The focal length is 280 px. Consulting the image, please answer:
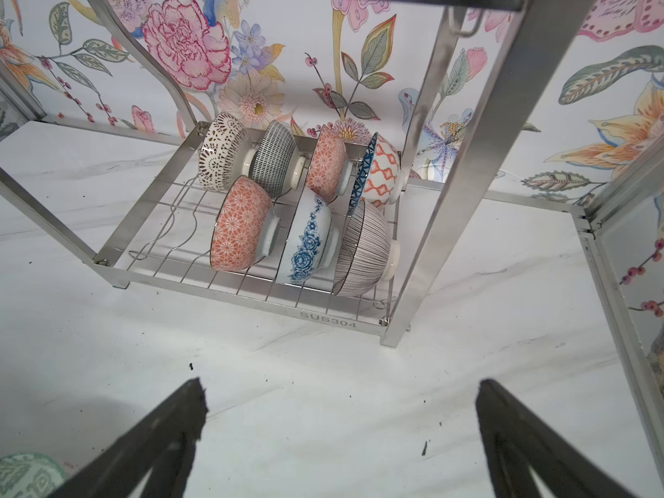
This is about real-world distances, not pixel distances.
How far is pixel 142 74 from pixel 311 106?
0.33 m

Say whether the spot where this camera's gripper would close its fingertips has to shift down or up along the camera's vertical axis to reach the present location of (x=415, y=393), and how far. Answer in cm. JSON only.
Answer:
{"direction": "down", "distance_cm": 11.2}

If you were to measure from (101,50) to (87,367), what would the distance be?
514mm

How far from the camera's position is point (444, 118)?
18.14 inches

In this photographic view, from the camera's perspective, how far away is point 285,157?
1.259 ft

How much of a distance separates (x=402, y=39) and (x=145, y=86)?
1.610 feet

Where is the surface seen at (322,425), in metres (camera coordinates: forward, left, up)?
(0.316, 0.011, -0.182)

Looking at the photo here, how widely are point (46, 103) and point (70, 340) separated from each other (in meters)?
0.59

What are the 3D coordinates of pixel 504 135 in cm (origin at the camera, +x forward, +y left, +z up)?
(12.1, -7.8, 4.8)

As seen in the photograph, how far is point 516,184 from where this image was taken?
0.51m

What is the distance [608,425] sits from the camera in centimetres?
31.2

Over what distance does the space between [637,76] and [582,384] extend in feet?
1.23

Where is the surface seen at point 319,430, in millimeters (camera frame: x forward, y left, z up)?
(315, 14, -186)

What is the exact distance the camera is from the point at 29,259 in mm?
428

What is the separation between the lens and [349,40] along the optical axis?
402 mm

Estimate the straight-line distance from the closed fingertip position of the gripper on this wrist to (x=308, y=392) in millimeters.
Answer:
263

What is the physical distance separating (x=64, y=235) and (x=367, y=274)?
0.33m

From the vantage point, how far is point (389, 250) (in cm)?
30.7

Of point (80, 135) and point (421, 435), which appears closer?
point (421, 435)

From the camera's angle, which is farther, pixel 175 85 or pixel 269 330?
pixel 175 85

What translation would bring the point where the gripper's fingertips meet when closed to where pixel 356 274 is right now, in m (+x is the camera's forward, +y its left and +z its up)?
(0.194, -0.025, 0.022)

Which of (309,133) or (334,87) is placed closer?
(334,87)

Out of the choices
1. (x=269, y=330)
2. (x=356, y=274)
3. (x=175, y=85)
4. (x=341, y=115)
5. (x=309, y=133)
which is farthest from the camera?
(x=309, y=133)

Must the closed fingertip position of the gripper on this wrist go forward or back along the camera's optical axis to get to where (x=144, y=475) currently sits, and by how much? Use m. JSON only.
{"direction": "back", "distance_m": 0.024}

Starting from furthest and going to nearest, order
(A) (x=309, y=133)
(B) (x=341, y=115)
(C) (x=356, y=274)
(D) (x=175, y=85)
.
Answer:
(A) (x=309, y=133) → (B) (x=341, y=115) → (D) (x=175, y=85) → (C) (x=356, y=274)

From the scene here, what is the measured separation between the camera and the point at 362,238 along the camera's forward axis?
0.28 meters

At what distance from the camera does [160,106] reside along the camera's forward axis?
22.23 inches
